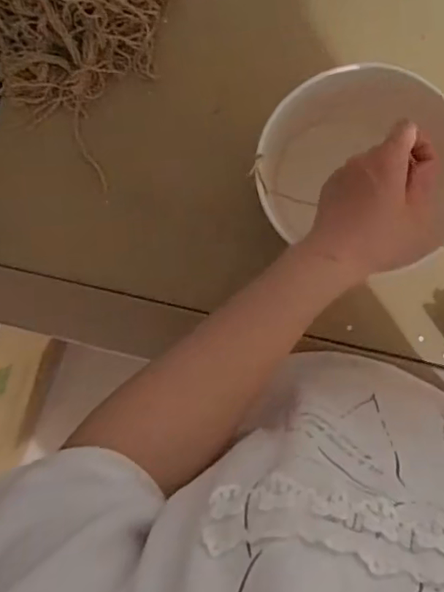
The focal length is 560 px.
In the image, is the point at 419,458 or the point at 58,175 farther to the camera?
the point at 58,175

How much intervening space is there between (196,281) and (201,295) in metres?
0.01

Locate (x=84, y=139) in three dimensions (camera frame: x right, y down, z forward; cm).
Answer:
(-13.7, -15.7, 54.8)

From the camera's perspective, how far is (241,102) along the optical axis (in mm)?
548

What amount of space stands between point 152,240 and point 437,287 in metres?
0.29

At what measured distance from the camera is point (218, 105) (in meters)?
0.55

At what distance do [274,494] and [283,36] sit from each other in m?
0.44

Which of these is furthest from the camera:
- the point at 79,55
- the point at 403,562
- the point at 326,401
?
the point at 79,55

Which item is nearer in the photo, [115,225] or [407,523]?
[407,523]

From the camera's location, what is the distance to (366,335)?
560 millimetres

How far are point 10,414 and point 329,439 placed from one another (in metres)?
0.89

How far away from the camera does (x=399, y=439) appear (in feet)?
1.15

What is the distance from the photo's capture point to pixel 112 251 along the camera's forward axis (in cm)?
56.2

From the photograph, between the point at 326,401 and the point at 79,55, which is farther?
the point at 79,55

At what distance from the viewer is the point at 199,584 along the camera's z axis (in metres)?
0.24

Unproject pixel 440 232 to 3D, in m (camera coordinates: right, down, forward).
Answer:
(0.162, -0.047, 0.405)

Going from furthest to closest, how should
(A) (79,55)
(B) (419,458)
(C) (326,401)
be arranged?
(A) (79,55), (C) (326,401), (B) (419,458)

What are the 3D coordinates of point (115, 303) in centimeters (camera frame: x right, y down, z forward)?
(-10.3, 0.4, 55.6)

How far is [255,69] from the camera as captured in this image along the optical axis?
1.776 ft

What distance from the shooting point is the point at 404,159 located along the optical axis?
1.198 ft

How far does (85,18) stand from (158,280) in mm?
260

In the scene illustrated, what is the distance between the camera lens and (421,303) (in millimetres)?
553

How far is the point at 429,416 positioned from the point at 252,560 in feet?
0.61
